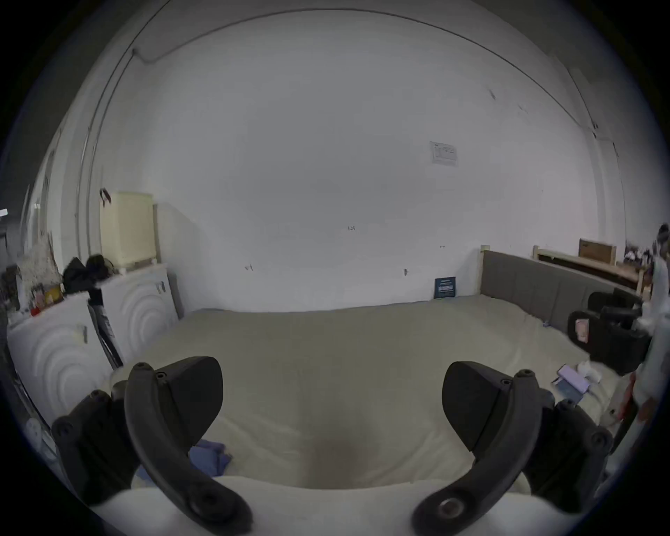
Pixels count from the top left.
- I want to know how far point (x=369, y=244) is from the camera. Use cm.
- Roughly 114.7 cm
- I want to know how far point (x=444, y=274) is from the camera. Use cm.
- Roughly 120.3 cm
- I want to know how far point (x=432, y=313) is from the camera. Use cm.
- Roughly 96.3 cm
